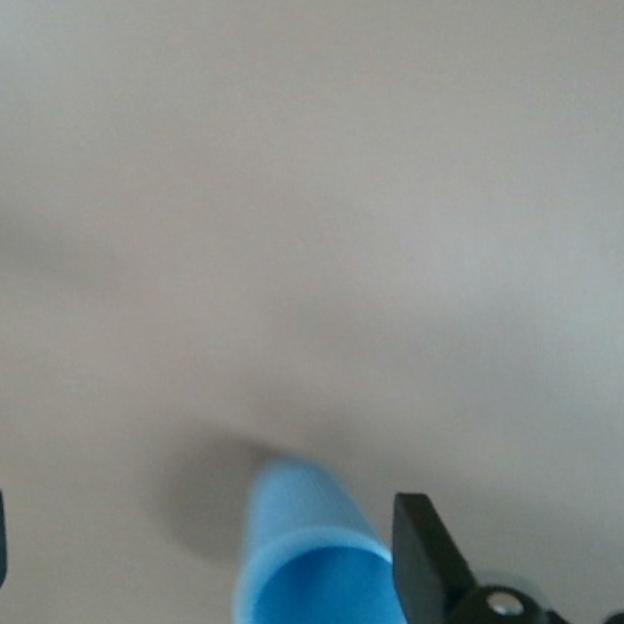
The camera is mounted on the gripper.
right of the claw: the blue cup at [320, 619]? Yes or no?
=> Yes
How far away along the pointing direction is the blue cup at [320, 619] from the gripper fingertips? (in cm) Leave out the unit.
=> 16.1
